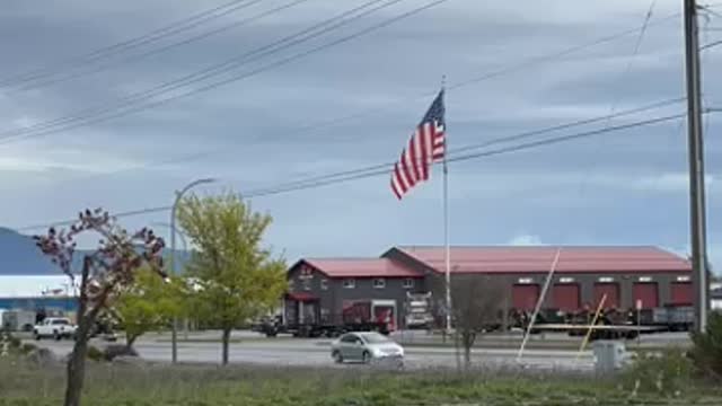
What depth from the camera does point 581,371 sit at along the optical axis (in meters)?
32.0

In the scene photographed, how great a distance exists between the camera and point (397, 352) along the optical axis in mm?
53438

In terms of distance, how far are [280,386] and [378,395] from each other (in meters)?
2.97

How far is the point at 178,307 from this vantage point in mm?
51219

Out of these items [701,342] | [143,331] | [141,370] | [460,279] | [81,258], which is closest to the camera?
[81,258]

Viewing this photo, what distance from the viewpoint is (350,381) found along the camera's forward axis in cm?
2783

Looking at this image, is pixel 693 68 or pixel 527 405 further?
pixel 693 68

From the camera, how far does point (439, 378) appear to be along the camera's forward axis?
91.3 ft

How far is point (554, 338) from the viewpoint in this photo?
79812 mm

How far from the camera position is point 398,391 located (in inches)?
989

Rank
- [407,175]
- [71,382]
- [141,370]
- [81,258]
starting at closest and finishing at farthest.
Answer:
1. [71,382]
2. [81,258]
3. [141,370]
4. [407,175]

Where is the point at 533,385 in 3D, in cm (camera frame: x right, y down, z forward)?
(337, 357, 2644)

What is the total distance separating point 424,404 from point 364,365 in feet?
70.0

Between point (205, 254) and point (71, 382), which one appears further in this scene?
point (205, 254)

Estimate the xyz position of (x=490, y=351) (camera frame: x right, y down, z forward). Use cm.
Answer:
(598, 687, 6244)

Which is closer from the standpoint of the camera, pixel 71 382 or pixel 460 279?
pixel 71 382

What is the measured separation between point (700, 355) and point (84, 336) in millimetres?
14935

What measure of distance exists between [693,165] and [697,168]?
0.44ft

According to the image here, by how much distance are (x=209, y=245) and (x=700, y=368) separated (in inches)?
970

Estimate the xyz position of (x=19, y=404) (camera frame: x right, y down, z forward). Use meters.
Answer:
(-5.91, 3.49, 23.36)

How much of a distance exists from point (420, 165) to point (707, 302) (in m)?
18.0

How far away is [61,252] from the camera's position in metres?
18.9

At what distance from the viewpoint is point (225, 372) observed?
33375 millimetres
